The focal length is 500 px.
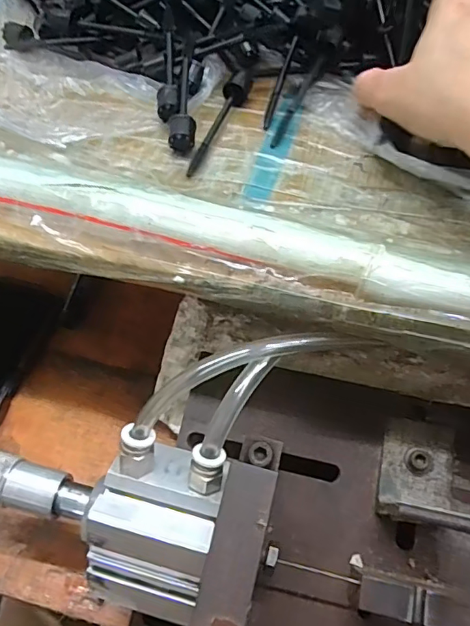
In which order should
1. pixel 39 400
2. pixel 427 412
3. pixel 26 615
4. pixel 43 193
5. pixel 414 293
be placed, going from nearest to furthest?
pixel 414 293 < pixel 43 193 < pixel 427 412 < pixel 39 400 < pixel 26 615

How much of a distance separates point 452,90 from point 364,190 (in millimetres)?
62

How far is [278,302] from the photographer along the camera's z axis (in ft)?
0.714

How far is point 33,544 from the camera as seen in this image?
284 mm

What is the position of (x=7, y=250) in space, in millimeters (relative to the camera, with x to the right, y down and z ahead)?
(-108, -30, 239)

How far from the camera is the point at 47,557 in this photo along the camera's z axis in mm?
282

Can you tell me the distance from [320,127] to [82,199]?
0.477 feet

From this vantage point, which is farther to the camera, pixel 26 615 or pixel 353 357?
pixel 26 615

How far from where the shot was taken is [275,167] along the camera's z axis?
26.8cm

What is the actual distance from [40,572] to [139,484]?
11.7 centimetres

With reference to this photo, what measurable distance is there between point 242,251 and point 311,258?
1.18 inches

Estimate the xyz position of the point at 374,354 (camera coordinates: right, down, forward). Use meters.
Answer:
(0.083, 0.025, 0.297)

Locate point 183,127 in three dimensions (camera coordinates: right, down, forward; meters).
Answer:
(-0.027, -0.099, 0.269)

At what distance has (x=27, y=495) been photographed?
0.232 metres

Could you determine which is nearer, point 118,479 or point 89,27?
point 118,479

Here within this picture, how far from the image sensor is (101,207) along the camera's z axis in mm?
229

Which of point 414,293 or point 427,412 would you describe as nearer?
point 414,293

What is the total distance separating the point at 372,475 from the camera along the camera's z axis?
26.0 centimetres

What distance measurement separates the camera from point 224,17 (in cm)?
31.4

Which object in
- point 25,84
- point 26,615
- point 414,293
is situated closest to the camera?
point 414,293

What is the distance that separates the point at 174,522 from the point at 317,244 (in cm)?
12.9

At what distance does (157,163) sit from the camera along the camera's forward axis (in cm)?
27.1

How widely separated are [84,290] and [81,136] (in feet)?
0.449
